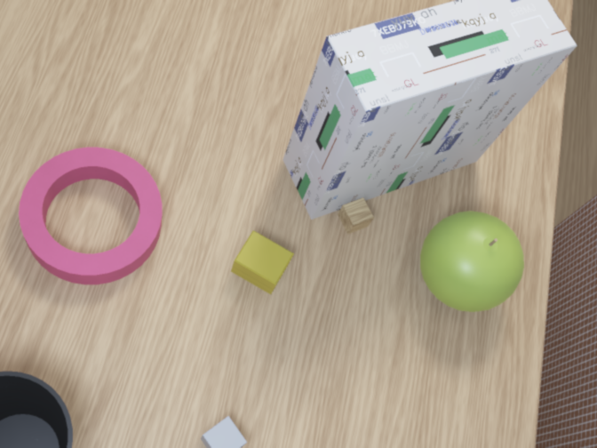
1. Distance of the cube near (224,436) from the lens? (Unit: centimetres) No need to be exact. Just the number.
54
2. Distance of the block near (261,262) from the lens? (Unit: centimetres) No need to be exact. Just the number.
59
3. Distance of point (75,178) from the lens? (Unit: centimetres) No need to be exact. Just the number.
61
